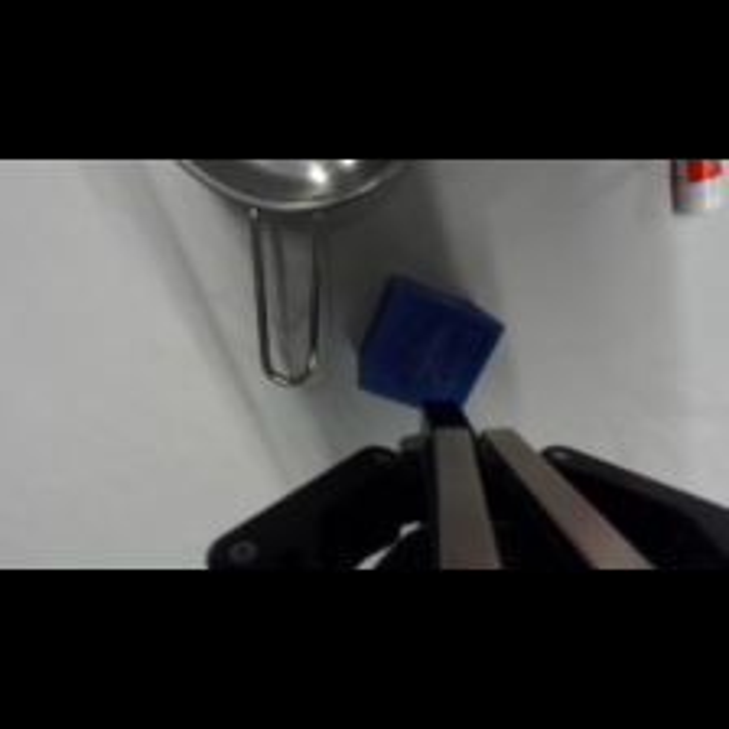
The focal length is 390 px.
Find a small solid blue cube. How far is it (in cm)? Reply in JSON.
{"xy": [421, 346], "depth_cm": 19.5}
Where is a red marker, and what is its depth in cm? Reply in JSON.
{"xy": [698, 183], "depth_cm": 20.5}
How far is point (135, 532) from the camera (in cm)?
28.7
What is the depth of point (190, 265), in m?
0.225
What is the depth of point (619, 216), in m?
0.221
